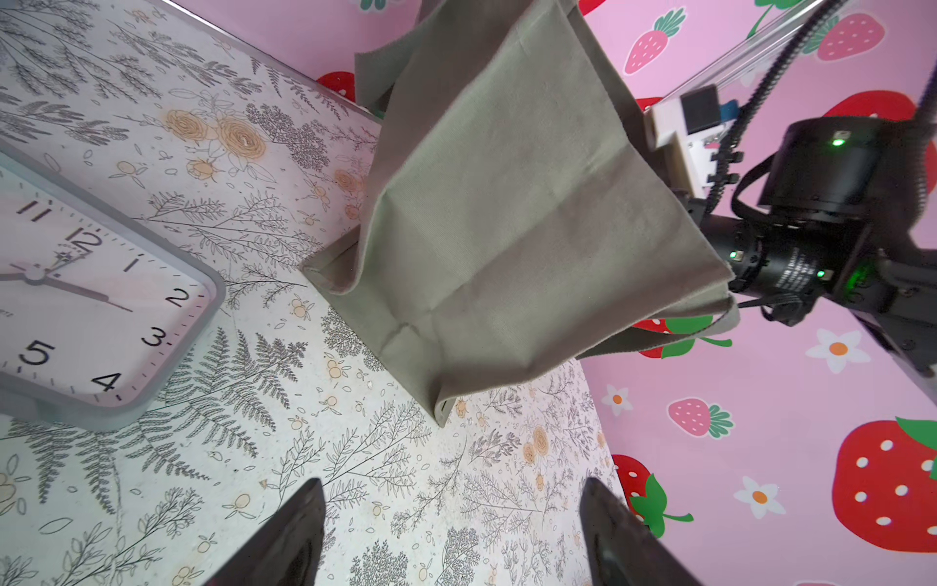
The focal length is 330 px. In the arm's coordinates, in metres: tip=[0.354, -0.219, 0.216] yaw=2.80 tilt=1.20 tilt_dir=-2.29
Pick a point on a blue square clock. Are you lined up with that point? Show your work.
Blue square clock: pixel (91, 305)
Spot straight below the gripper: (245, 515)
Gap right in the image: about -0.121 m
Gap up in the image: about 0.101 m
Image right, in the arm's axes = (cos(yaw), sin(yaw)) = (cos(2.80), sin(2.80)) = (-0.942, 0.335)
Image up, in the arm's axes = (-sin(yaw), cos(yaw)) = (-0.335, -0.942)
Move = gap right * image right + gap up * image up = -0.121 * (-0.942, 0.335) + 0.101 * (-0.335, -0.942) = (0.080, -0.136) m
New position = tip + move = (0.354, -0.219) + (0.080, -0.136) = (0.434, -0.355) m
Distance to move = sqrt(0.080^2 + (-0.136)^2) = 0.158 m
Lined up (within 0.02 m)? 0.158 >= 0.02, so no
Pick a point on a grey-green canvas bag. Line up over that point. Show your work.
Grey-green canvas bag: pixel (507, 228)
Spot straight below the gripper: (245, 515)
Gap right in the image: about 0.075 m
Gap up in the image: about 0.170 m
Image right, in the arm's axes = (cos(yaw), sin(yaw)) = (cos(2.80), sin(2.80)) = (-0.942, 0.335)
Image up, in the arm's axes = (-sin(yaw), cos(yaw)) = (-0.335, -0.942)
Move = gap right * image right + gap up * image up = 0.075 * (-0.942, 0.335) + 0.170 * (-0.335, -0.942) = (-0.128, -0.135) m
New position = tip + move = (0.354, -0.219) + (-0.128, -0.135) = (0.226, -0.354) m
Distance to move = sqrt((-0.128)^2 + (-0.135)^2) = 0.186 m
Lined up before moving (within 0.02 m)? 0.186 >= 0.02, so no
